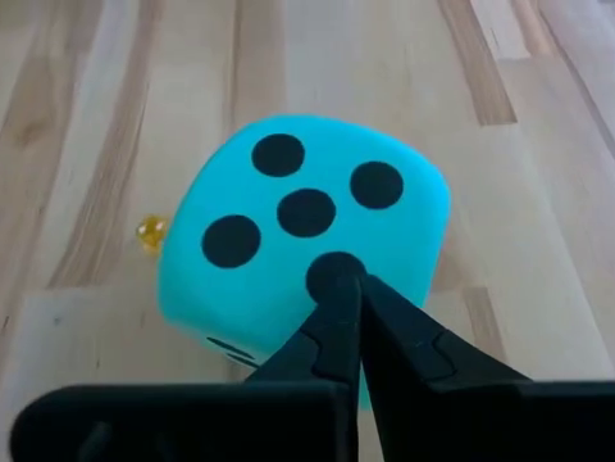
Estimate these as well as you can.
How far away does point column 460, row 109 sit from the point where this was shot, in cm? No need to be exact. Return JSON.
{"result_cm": 24}
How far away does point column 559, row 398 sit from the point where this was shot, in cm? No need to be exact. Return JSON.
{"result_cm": 3}
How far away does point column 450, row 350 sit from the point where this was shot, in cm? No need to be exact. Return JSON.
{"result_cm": 7}
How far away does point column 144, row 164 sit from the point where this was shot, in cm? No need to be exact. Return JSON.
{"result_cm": 24}
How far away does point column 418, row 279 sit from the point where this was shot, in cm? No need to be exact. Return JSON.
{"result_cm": 11}
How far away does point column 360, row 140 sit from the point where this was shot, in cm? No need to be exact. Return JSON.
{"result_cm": 13}
